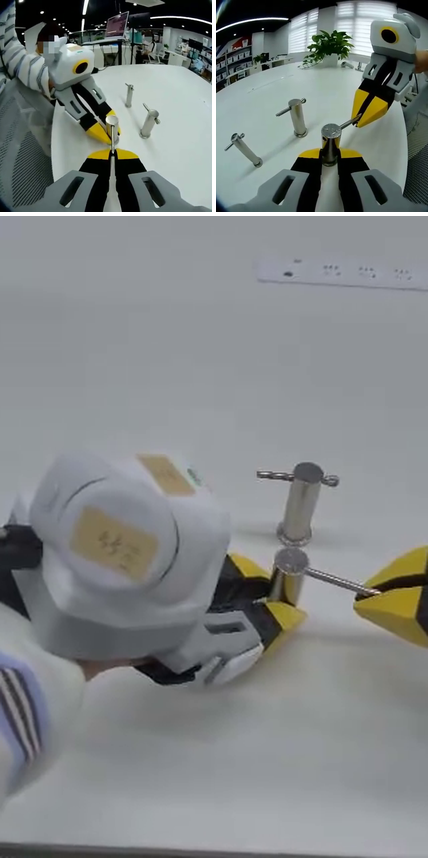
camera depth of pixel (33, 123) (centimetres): 18
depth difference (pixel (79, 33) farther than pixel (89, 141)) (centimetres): 360
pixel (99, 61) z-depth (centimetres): 160
